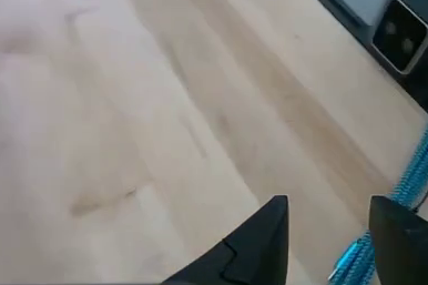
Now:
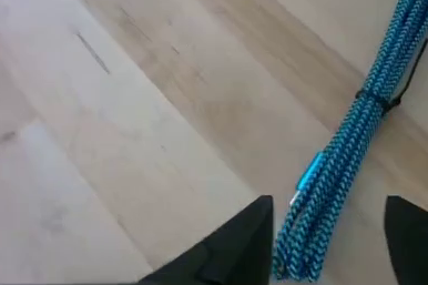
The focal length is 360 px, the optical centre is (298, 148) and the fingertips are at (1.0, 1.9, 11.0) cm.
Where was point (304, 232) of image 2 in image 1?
out of view
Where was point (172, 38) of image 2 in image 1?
[253, 138]
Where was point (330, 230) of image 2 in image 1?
out of view
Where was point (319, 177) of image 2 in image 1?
[354, 262]
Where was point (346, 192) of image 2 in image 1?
[371, 275]
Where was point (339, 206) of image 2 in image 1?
out of view
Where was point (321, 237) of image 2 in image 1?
out of view
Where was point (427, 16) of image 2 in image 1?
out of view
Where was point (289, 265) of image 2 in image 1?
out of view
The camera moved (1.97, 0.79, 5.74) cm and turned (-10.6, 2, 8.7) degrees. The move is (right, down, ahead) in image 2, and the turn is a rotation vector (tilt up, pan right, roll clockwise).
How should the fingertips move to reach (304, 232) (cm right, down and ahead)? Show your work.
Same point in image 1: out of view, so can't triangulate
Estimated depth ~ 13.3 cm
Right of the camera = (x - centre x) * depth / focal length = (304 - 298) * 13.3 / 360 = 0.2 cm
Down from the camera = (y - centre y) * depth / focal length = (232 - 148) * 13.3 / 360 = 3.1 cm
From the fingertips = (right, down, depth) - fingertips = (0.2, 3.1, 13.3) - (1.0, 1.9, 11.0) = (-0.8, 1.2, 2.3) cm
Is that point where the fingertips would close? no
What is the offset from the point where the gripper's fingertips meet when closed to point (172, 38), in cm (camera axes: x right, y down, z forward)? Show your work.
Same point in image 1: (253, 138)
Lens distortion: small
Without the rotation = (253, 138) rotated by (10.6, -2, -8.7) degrees = (233, 78)
Parallax in x = 233 - 172 = 61 px
Pixels from centre = 233 - 298 = -65 px
Depth = (focal length * move right - pixels from centre * move ahead) / parallax = (360 * 1.97 - (-65) * 5.74) / 61 = (709.2 - (-373.1)) / 61 = 1082.3 / 61 = 17.7 cm
Right of the camera = (x - centre x) * depth / focal length = (172 - 298) * 17.7 / 360 = -6.2 cm
Down from the camera = (y - centre y) * depth / focal length = (38 - 148) * 17.7 / 360 = -5.4 cm
From the fingertips = (right, down, depth) - fingertips = (-6.2, -5.4, 17.7) - (1.0, 1.9, 11.0) = (-7.2, -7.3, 6.7) cm
Is that point where the fingertips would close? no
